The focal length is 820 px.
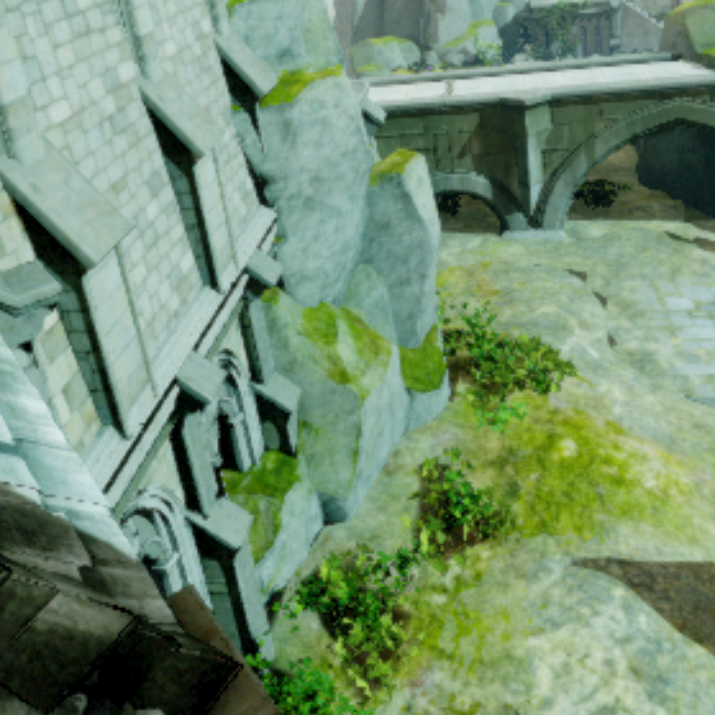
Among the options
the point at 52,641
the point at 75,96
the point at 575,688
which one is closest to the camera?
the point at 52,641

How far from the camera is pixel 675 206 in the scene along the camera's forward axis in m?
28.1

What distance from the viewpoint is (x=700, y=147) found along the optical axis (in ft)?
86.6

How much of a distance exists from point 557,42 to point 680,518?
43382mm

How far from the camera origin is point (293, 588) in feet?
50.5

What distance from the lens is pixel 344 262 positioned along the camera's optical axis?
16.7 metres

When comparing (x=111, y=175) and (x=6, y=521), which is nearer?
(x=6, y=521)

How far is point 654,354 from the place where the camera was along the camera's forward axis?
69.3 ft

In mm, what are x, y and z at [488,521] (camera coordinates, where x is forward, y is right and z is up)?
(15939, 2387, -2831)

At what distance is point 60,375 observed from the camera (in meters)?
8.96

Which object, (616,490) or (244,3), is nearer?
(244,3)

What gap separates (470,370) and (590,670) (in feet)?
25.2

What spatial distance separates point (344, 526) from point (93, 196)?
9.15m

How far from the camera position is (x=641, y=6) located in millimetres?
51639

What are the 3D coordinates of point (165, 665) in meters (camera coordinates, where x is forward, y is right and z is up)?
(3.21, -0.70, -1.06)

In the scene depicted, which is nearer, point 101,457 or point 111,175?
point 101,457

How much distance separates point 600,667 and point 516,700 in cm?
139

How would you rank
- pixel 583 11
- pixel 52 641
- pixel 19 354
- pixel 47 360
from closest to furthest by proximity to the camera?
pixel 52 641 → pixel 19 354 → pixel 47 360 → pixel 583 11

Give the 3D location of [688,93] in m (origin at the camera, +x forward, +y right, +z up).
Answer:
(24.26, 10.17, 8.18)

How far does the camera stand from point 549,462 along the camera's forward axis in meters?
16.9

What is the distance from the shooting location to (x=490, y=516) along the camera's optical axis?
15855 millimetres

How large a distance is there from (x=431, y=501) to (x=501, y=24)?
4488 centimetres

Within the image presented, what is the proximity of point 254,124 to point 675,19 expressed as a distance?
19517 millimetres
